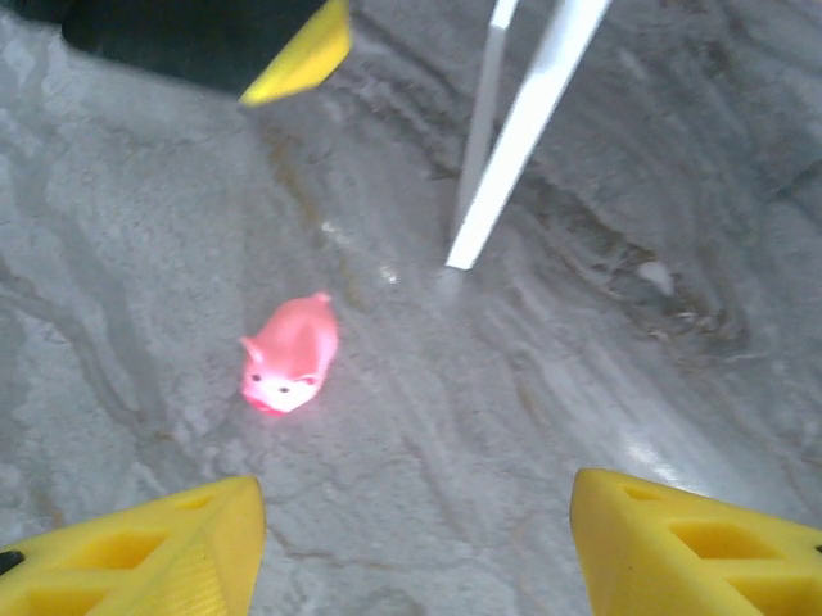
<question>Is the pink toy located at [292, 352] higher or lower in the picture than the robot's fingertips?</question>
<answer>higher</answer>
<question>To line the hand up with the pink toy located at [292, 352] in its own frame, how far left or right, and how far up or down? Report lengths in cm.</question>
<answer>left 4.6 cm / down 2.3 cm</answer>
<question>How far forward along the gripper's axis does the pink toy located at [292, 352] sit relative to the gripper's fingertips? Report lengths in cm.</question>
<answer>~9.4 cm</answer>
